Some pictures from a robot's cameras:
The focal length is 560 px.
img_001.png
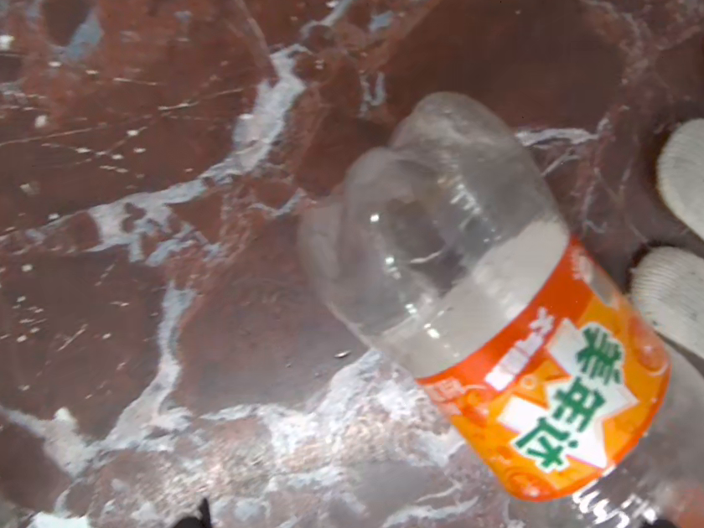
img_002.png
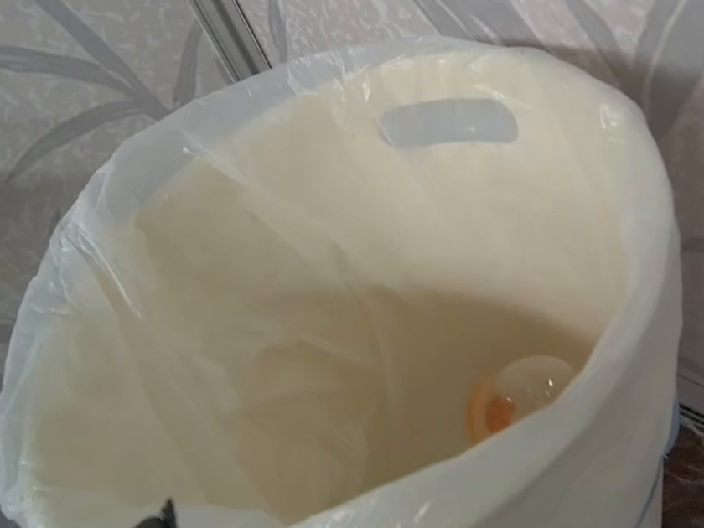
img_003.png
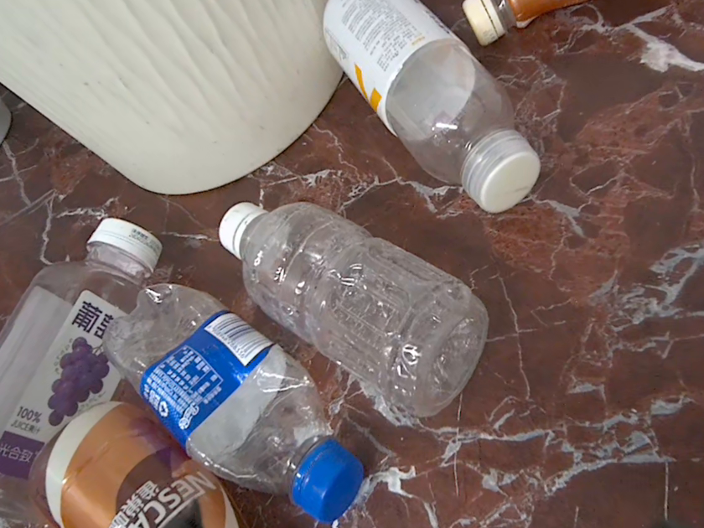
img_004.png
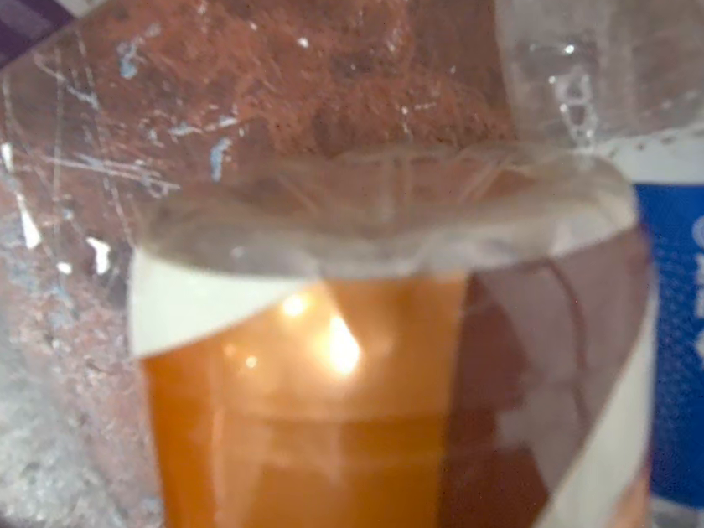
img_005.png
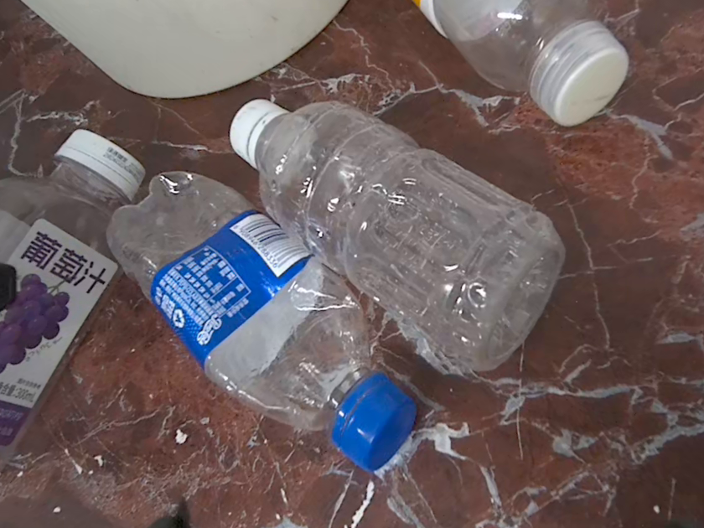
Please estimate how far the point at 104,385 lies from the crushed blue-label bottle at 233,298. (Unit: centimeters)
The distance is about 10.3 cm.
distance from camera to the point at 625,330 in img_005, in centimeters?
I'd estimate 21.9 cm.
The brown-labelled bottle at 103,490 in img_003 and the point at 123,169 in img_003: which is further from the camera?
The point at 123,169 in img_003 is farther.
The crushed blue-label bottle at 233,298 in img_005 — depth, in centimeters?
It's roughly 24.3 cm from the lens.
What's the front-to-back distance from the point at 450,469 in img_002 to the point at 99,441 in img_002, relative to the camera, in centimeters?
Roughly 10.2 cm.
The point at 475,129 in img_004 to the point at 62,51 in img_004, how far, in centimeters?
7.2 cm or so.
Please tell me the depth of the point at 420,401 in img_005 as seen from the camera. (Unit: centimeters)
Somewhere near 24.0 cm.
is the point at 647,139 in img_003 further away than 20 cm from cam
yep
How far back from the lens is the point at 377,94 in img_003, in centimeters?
Estimated at 33.5 cm.
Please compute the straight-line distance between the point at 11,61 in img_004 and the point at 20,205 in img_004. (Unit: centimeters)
approx 2.3 cm
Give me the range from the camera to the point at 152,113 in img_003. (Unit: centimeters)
The camera is 36.2 cm from the point at 152,113 in img_003.
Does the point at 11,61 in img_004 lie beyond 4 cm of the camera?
yep
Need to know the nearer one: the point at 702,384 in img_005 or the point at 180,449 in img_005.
The point at 702,384 in img_005.
